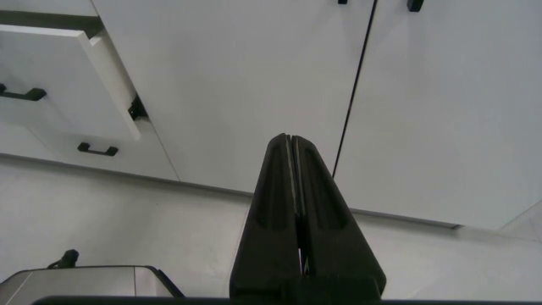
Q: Tell me if pixel (351, 152) is nearer to the camera than 30 cm. Format: JSON
A: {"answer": false}
Q: What's the distance between pixel (77, 117) and pixel (394, 256)? Report lengths in centimetres. No need to be exact. Format: JSON
A: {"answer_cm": 74}
Q: For this image, determine the depth of pixel (394, 256). Report lengths in centimetres. No need to be exact. Format: JSON
A: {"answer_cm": 63}
Q: depth from camera for pixel (48, 20)
Report lengths in centimetres. No need to be exact. Format: JSON
A: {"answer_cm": 42}
Q: What's the 3D distance pixel (41, 70) to pixel (48, 20)? Report lengths in centimetres. No need to be exact. Format: JSON
A: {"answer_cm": 9}
Q: How far apart are pixel (351, 152) and pixel (539, 44) in real space, point to point? Report lengths in centimetres. No need to be exact. Format: JSON
A: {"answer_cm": 28}
Q: Which would the camera see as farther away: pixel (156, 48) or pixel (77, 117)? Format: JSON
A: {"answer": "pixel (77, 117)"}
Q: At what distance from the camera does pixel (41, 70) appear? Report lengths in centimetres. No need to be exact. Format: JSON
A: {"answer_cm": 46}
